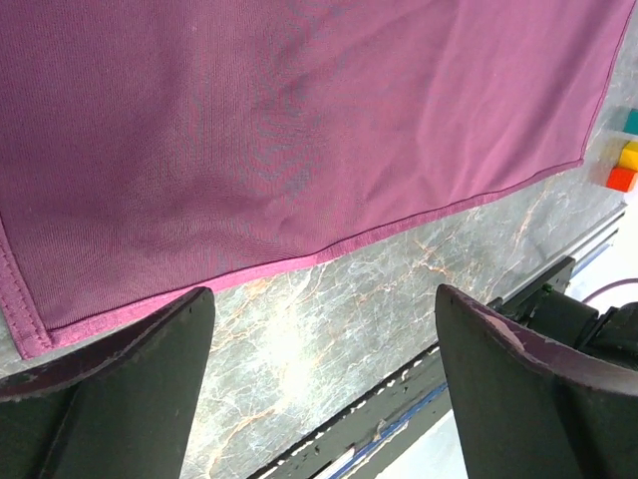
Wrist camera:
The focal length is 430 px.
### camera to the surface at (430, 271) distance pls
approximately 31.4 cm

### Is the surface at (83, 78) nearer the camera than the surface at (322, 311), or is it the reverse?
the surface at (83, 78)

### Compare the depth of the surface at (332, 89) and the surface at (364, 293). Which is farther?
the surface at (364, 293)

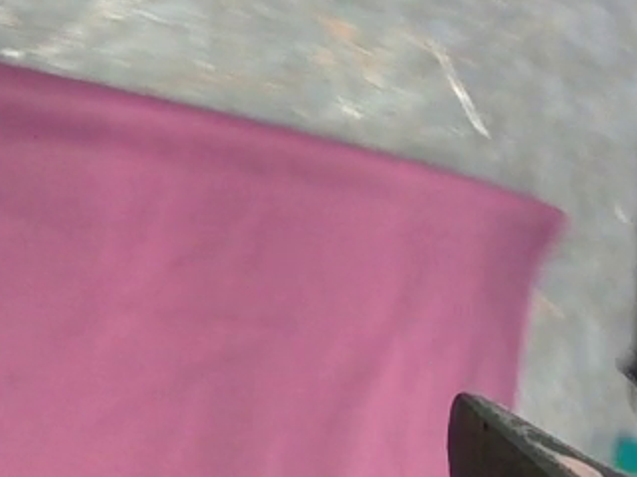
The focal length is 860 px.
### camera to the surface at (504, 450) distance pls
approximately 12.2 cm

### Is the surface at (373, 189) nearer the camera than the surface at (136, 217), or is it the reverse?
the surface at (136, 217)

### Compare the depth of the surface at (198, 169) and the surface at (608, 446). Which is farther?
the surface at (608, 446)

